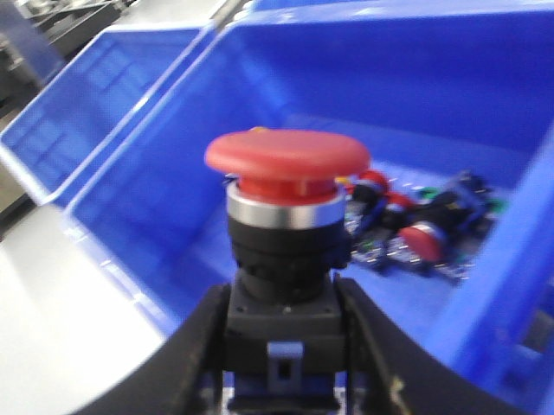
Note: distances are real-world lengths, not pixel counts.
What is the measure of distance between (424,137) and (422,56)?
11.6 cm

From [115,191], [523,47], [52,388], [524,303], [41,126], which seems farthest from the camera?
[52,388]

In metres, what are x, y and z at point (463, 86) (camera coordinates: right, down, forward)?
(0.170, -0.100, 0.385)

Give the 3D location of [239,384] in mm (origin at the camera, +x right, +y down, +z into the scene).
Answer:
(-6, 30, 70)

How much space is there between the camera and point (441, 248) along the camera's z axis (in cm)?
33.9

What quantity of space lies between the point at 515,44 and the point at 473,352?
0.779 ft

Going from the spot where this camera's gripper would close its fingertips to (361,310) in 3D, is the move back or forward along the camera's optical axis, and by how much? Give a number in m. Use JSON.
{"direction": "back", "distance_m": 0.024}

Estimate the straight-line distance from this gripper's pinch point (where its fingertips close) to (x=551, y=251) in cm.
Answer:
18.1

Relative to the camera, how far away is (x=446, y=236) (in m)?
0.341

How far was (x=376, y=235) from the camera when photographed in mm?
400

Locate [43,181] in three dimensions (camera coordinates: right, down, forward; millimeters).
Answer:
(-456, -32, 849)

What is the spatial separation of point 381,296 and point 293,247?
33.3 centimetres

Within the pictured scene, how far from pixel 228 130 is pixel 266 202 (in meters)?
0.499

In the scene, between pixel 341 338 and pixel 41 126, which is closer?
pixel 341 338

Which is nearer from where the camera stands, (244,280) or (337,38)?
(244,280)

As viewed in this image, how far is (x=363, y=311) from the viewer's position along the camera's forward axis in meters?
0.092

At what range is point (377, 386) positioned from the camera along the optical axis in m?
0.071

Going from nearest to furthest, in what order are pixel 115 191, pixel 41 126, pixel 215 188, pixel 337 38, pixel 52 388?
pixel 337 38, pixel 115 191, pixel 215 188, pixel 41 126, pixel 52 388

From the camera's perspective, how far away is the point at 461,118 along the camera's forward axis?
0.421m

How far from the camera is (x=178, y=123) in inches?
20.68

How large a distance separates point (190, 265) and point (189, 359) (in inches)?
19.49

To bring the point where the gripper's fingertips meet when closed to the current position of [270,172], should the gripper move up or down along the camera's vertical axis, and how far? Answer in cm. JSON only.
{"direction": "up", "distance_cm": 3.7}

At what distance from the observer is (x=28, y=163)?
2.728 ft

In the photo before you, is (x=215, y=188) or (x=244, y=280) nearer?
(x=244, y=280)

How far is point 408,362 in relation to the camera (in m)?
0.074

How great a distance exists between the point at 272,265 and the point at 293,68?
1.570 feet

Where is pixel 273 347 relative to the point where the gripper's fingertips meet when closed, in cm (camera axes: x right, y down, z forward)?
(-0.3, -0.1, -2.8)
